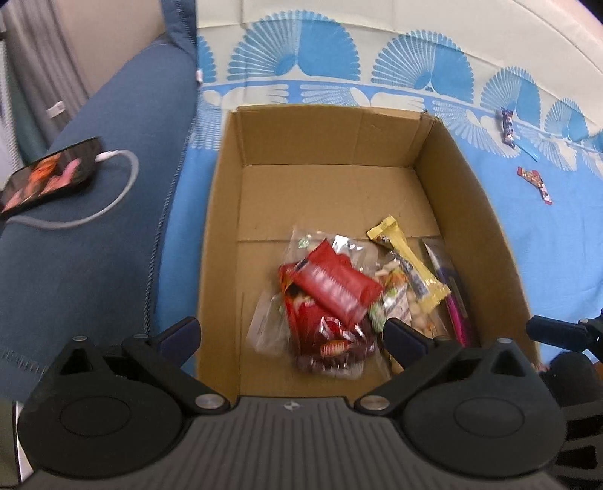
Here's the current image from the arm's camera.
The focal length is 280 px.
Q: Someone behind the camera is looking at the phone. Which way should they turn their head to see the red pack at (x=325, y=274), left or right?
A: right
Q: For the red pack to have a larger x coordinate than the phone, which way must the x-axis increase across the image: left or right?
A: right
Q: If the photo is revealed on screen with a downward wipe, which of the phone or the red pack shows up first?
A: the phone
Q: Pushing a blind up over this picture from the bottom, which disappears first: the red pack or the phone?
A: the red pack
